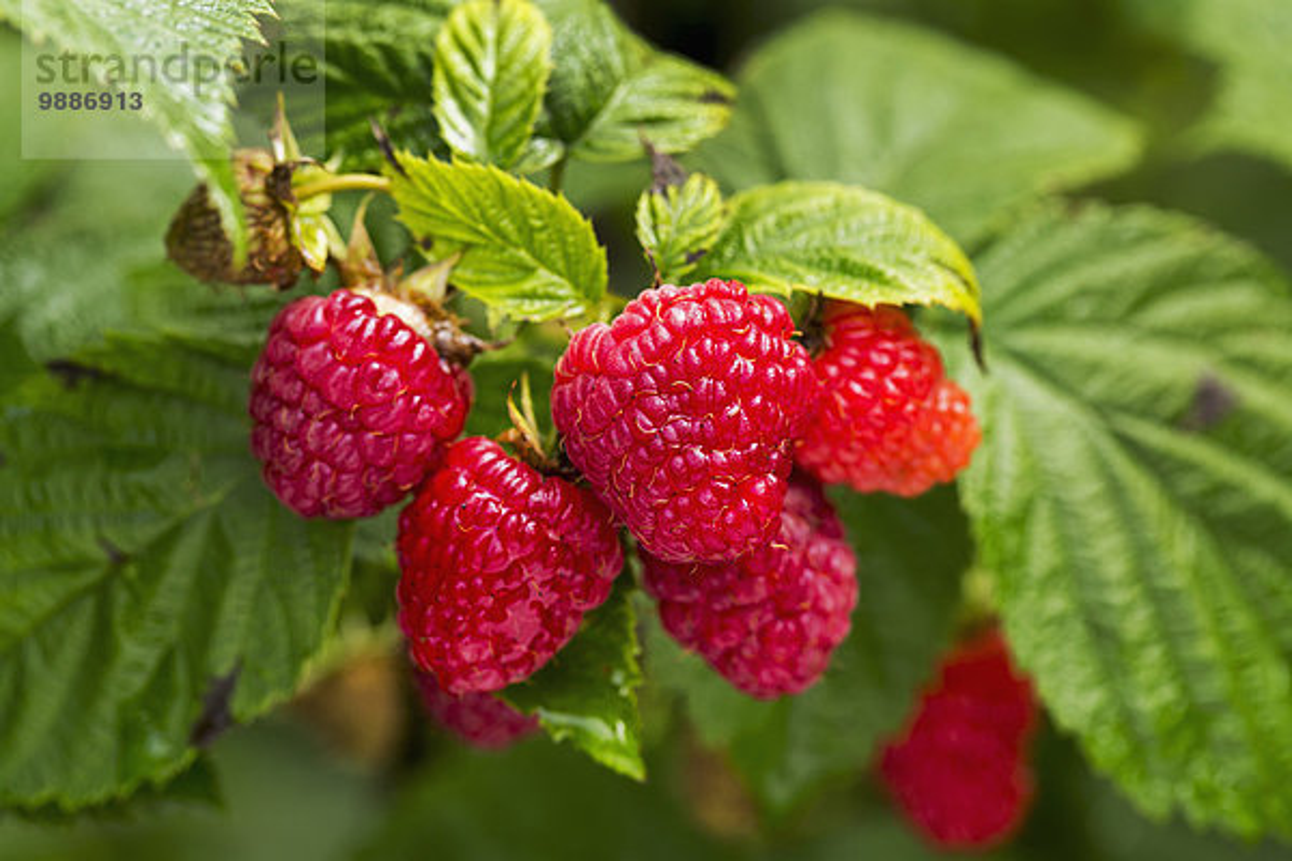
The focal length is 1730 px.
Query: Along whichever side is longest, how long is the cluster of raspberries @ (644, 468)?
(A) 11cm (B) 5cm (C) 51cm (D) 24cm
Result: (B)
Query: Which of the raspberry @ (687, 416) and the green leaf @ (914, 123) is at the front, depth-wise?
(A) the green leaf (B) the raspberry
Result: (B)
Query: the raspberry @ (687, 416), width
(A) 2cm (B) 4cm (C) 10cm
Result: (A)
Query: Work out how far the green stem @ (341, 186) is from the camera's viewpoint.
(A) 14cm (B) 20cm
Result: (A)
